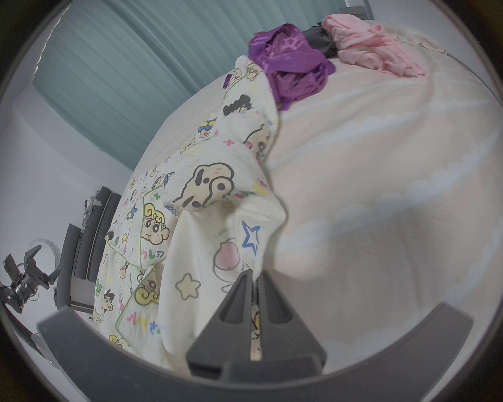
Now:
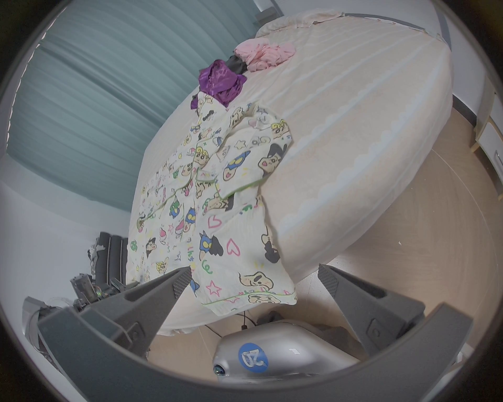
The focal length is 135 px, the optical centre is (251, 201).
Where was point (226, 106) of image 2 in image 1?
[284, 108]
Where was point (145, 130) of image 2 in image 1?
[175, 94]
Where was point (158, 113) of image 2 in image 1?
[195, 80]
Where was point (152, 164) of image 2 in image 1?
[155, 147]
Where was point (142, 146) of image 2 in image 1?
[168, 111]
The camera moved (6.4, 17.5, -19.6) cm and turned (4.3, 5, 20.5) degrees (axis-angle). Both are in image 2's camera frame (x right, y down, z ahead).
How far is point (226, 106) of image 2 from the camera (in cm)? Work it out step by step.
In image 1: (284, 108)
Lens distortion: too large to triangulate
Estimated depth ≈ 36.7 cm
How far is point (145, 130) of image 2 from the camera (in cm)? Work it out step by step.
In image 1: (175, 94)
Lens distortion: too large to triangulate
Estimated depth ≈ 119.1 cm
